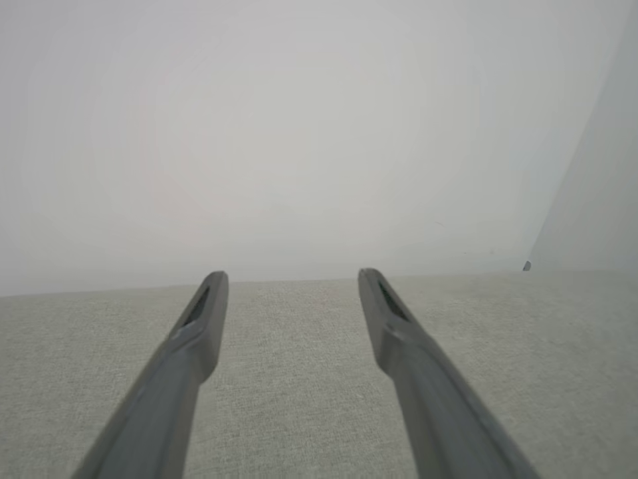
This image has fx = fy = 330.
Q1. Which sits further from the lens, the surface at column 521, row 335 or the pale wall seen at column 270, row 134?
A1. The pale wall seen at column 270, row 134

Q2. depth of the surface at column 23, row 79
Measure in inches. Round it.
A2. 13 inches

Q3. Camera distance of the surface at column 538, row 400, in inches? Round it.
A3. 10 inches

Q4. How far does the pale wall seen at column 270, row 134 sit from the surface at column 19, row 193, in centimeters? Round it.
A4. 35 centimeters

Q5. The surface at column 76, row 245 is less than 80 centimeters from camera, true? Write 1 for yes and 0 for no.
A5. 1

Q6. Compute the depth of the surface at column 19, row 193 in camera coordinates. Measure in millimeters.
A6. 395 millimeters

